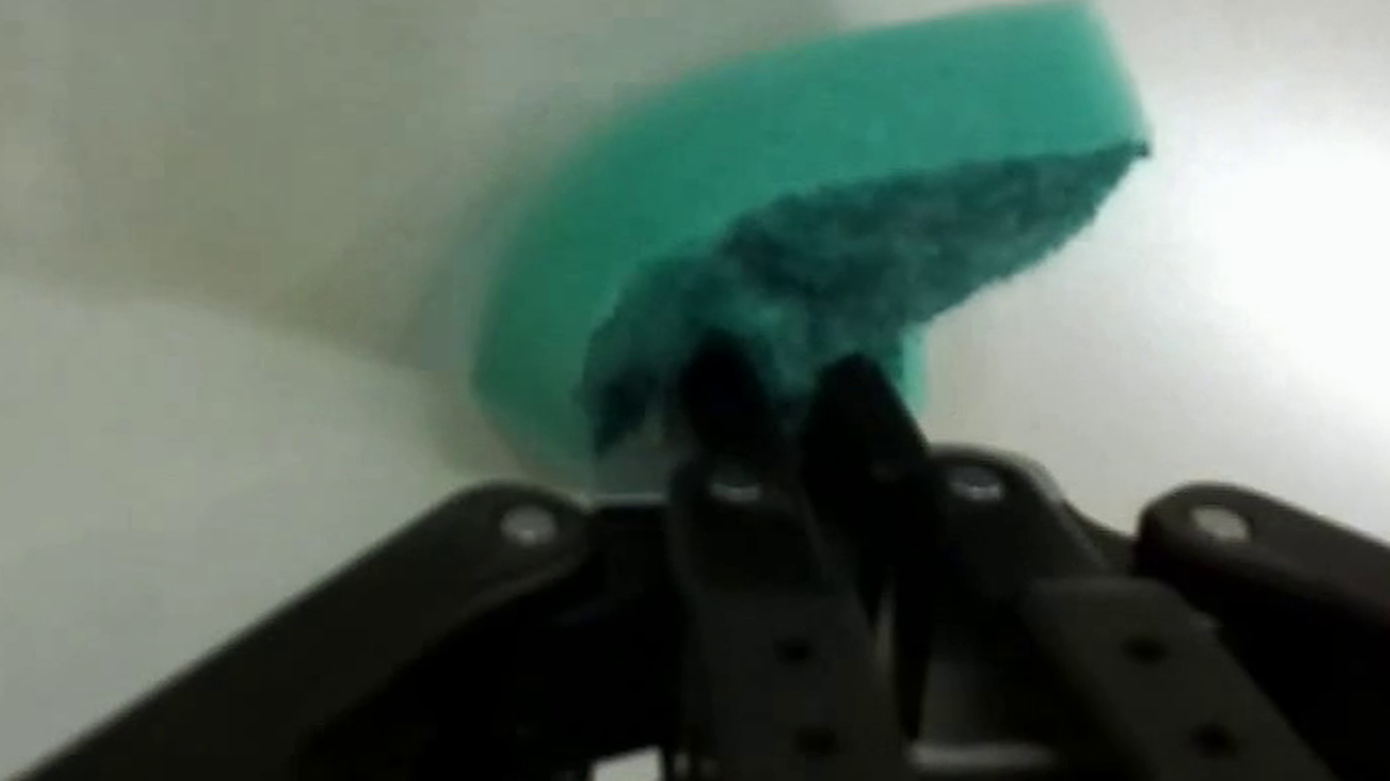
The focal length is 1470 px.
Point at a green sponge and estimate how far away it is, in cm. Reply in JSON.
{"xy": [872, 165], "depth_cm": 13.3}
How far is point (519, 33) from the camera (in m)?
0.145
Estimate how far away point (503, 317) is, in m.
0.160
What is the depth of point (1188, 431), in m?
0.217
